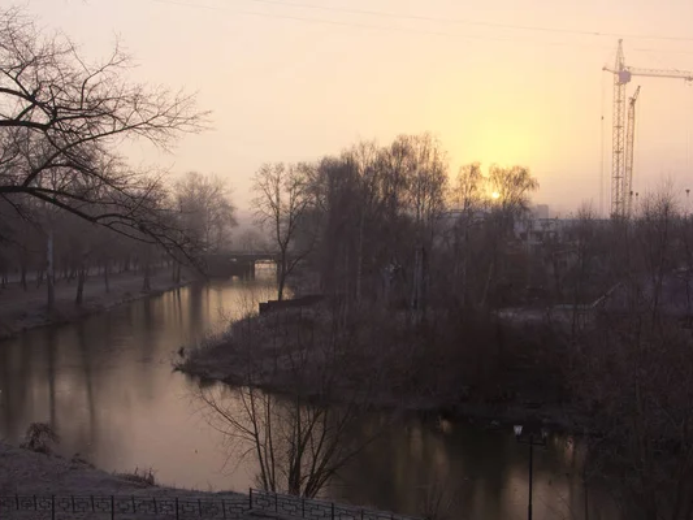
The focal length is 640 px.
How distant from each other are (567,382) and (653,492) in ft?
33.4

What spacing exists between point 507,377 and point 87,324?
19.8 m

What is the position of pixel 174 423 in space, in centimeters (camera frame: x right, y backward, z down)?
(-417, -1560, 397)

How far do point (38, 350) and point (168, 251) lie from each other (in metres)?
20.6

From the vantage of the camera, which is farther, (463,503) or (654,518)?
(463,503)

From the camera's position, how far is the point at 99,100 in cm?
550

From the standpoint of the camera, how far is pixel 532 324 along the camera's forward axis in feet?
69.0

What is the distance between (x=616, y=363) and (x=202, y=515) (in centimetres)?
842

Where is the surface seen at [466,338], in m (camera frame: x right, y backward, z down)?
(3.77, -19.99, 2.48)

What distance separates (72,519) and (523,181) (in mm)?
28836

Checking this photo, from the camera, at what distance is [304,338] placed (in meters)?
16.2

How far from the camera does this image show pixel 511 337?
2053 cm

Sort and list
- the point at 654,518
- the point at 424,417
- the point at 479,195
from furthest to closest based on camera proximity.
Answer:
the point at 479,195
the point at 424,417
the point at 654,518

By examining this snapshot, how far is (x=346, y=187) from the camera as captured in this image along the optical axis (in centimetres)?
2620

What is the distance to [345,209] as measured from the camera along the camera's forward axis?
26.1 meters

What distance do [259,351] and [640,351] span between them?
8.67 metres

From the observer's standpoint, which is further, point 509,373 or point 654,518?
point 509,373

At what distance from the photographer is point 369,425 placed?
16.3 meters

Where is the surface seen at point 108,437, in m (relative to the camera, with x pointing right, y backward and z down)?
(-5.39, -14.60, 4.03)

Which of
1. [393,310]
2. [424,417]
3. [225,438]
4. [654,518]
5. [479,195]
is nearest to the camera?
[654,518]

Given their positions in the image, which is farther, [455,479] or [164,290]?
[164,290]

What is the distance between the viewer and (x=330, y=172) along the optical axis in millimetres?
28011

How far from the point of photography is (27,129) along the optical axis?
5.90 meters
